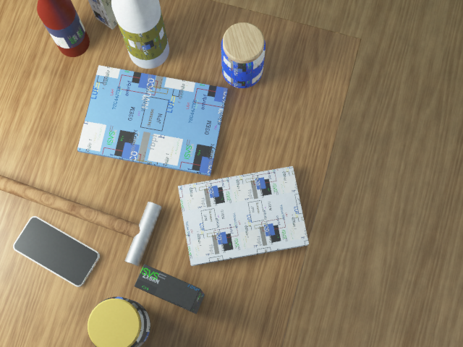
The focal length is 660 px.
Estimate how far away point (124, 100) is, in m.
1.208
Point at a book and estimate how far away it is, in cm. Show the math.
Position in the image: (153, 120)
Edges: (88, 108), (218, 132)
Apparent size = √((218 - 88)² + (132 - 108)²) = 132 px
Actual size ≈ 24.4 cm
Distance = focal length × actual size / apparent size = 660 × 24.4 / 132 = 122.0 cm
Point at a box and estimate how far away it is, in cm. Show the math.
Position in the image: (170, 288)
Edges: (165, 300), (175, 277)
Apparent size = √((175 - 165)² + (300 - 277)²) = 25 px
Actual size ≈ 3.5 cm
Distance = focal length × actual size / apparent size = 660 × 3.5 / 25 = 92.4 cm
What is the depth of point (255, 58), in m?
1.108
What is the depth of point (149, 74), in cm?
123.1
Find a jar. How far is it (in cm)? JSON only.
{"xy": [119, 323], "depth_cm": 101.9}
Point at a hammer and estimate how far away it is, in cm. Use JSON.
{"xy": [92, 215], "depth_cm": 114.3}
